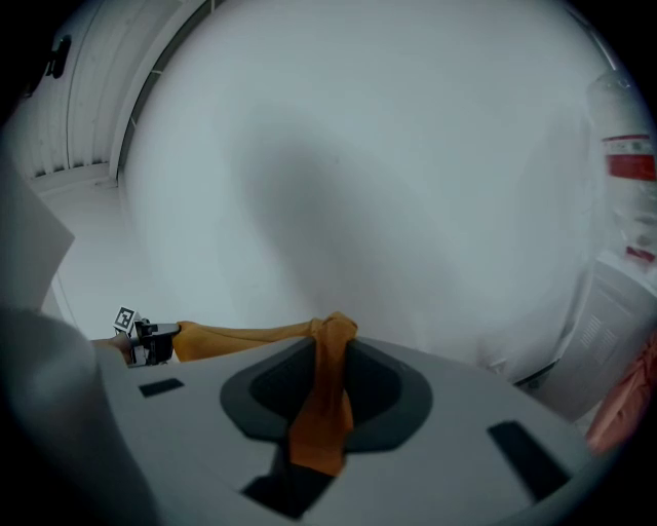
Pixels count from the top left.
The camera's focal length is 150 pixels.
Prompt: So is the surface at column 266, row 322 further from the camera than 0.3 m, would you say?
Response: yes

